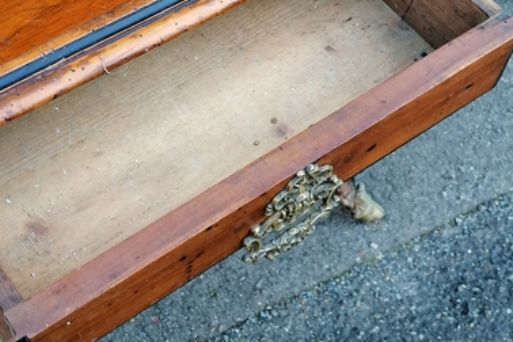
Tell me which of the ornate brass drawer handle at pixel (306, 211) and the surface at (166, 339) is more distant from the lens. surface at (166, 339)
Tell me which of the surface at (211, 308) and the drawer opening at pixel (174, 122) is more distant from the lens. surface at (211, 308)
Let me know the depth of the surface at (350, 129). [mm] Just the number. 1034
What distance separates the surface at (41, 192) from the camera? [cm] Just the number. 110.4
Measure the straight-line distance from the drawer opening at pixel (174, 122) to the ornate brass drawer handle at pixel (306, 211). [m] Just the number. 0.146
